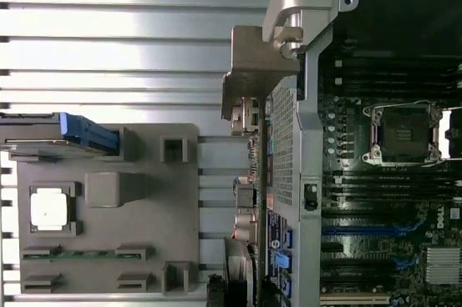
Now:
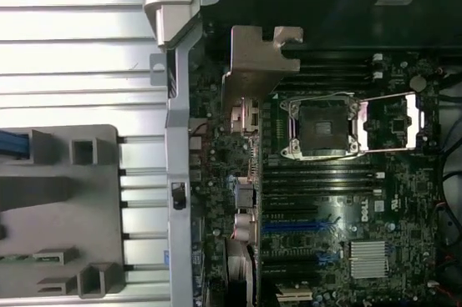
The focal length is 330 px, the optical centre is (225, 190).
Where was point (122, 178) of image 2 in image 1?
[200, 177]
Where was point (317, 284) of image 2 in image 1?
[391, 288]
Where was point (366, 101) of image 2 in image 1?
[449, 110]
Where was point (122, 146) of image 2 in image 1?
[201, 146]
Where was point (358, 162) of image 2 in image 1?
[436, 169]
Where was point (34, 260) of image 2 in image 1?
[115, 256]
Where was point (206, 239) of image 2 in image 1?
hidden
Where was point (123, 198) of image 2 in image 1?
[200, 198]
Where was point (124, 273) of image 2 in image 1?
[199, 272]
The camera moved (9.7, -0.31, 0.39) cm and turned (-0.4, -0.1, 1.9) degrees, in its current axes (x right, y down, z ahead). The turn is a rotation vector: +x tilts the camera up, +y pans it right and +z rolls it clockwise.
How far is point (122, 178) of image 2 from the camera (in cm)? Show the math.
Same point in image 1: (200, 177)
Lens distortion: small
Without the rotation = (200, 177) rotated by (0.4, 0.1, -1.9) degrees = (200, 176)
Parallax in x = 200 - 122 = 78 px
Pixels from centre = 200 - 225 = -25 px
Depth = (focal length * move right - pixels from centre * move ahead) / parallax = (330 * 9.7 - (-25) * 0.39) / 78 = (3201 - (-9.75)) / 78 = 3210.75 / 78 = 41.2 cm
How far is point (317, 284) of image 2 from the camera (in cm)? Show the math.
Same point in image 1: (391, 288)
Lens distortion: small
Without the rotation = (391, 288) rotated by (0.4, 0.1, -1.9) degrees = (395, 280)
Parallax in x = 395 - 317 = 78 px
Pixels from centre = 395 - 225 = 170 px
Depth = (focal length * move right - pixels from centre * move ahead) / parallax = (330 * 9.7 - 170 * 0.39) / 78 = (3201 - 66.3) / 78 = 3134.7 / 78 = 40.2 cm
